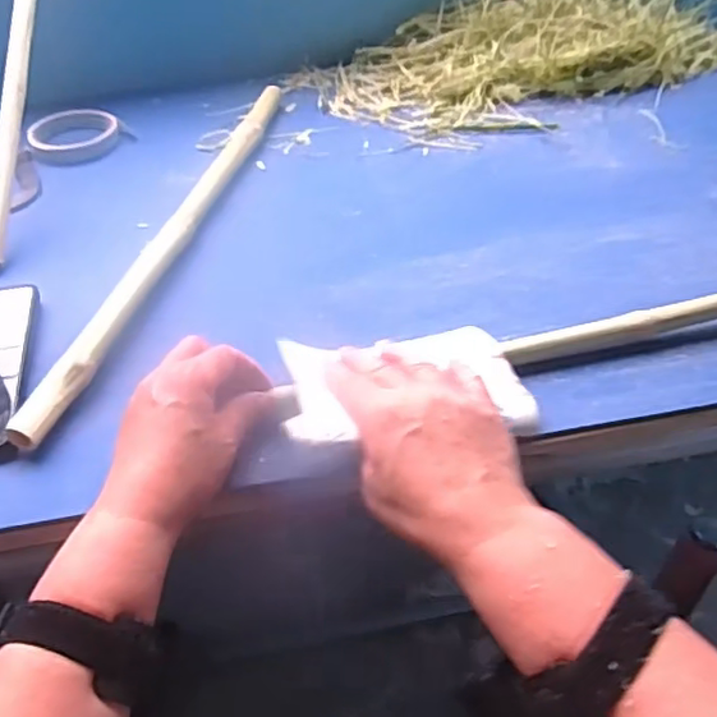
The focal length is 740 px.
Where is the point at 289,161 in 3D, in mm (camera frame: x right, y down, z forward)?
(-70, -183, 695)

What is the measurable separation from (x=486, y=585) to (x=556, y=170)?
45.1 cm

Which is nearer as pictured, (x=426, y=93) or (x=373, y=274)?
(x=373, y=274)

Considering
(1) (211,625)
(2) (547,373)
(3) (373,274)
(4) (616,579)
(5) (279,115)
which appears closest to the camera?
(4) (616,579)

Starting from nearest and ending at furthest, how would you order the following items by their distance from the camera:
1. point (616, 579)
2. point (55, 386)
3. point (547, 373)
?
1. point (616, 579)
2. point (55, 386)
3. point (547, 373)

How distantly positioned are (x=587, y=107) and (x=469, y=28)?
0.507ft

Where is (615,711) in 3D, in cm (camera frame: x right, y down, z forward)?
(10.1, 14.4, 31.0)

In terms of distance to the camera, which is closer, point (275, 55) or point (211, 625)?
point (275, 55)

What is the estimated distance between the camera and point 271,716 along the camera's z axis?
117.1cm

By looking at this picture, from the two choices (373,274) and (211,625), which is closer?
(373,274)

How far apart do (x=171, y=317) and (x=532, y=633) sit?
0.31 meters

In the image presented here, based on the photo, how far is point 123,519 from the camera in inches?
13.63

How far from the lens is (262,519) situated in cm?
127.4

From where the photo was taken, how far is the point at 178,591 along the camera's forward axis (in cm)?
122.5

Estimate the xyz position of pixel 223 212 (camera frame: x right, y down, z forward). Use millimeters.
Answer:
(-119, -122, 616)

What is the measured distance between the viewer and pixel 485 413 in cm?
40.6

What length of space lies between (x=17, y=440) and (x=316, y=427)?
7.39 inches

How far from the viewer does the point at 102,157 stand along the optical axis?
714 millimetres

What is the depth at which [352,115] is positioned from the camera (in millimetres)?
770

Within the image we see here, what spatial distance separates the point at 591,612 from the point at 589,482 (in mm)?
1216

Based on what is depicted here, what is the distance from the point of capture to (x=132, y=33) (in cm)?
77.9

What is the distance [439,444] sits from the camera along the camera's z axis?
1.248 ft

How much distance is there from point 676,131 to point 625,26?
0.490 ft
